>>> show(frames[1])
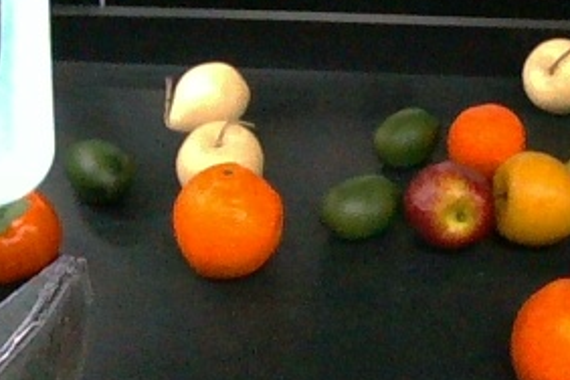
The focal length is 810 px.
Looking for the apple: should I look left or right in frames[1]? right
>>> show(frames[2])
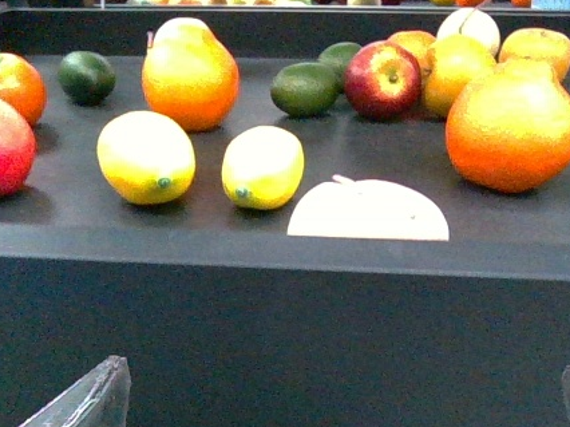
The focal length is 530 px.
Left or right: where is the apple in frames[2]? right
